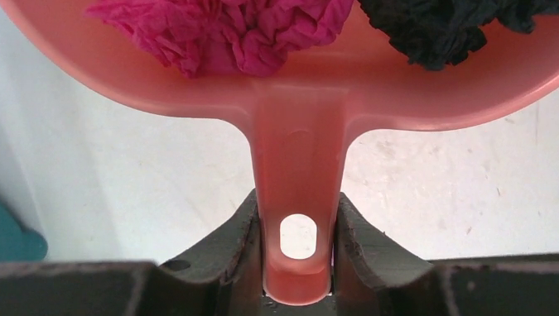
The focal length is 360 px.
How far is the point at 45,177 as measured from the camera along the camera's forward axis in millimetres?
388

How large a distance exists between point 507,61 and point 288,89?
56mm

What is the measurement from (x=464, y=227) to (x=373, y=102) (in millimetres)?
244

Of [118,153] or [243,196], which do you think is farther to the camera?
[118,153]

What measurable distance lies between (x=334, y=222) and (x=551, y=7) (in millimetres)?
82

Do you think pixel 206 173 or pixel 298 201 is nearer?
pixel 298 201

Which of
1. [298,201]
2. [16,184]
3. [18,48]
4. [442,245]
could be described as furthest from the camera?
[16,184]

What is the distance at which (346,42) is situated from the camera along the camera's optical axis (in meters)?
0.100

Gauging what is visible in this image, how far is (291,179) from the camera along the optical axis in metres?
0.107

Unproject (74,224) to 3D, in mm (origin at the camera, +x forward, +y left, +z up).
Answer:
(395, 218, -71)

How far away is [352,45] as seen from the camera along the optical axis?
100mm

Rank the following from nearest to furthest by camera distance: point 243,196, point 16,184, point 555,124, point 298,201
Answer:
1. point 298,201
2. point 555,124
3. point 243,196
4. point 16,184

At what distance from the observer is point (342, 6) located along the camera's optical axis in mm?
85

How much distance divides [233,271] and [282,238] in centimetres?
3.7

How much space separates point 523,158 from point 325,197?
0.230m

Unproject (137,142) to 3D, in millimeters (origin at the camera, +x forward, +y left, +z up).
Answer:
(347, 134, 14)

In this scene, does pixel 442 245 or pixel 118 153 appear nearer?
pixel 442 245

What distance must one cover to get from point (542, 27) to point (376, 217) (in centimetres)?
24.0

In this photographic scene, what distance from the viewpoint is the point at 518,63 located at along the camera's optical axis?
8.3 cm

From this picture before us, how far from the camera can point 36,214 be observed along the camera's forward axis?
0.405m

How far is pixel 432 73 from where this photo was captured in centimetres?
9.4

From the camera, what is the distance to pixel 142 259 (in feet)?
1.258

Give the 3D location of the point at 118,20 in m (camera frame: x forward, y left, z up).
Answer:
(0.087, 0.038, 0.033)
